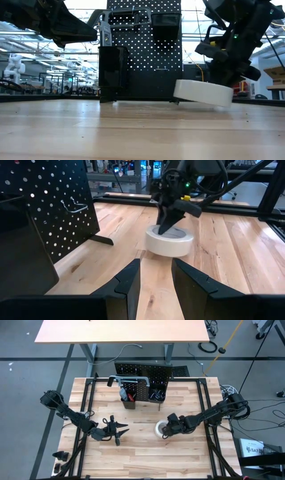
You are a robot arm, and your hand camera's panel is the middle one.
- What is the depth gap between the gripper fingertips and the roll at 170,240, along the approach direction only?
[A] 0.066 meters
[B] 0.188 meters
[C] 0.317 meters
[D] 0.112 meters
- B
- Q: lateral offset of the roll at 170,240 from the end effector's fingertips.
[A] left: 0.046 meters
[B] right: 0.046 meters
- B
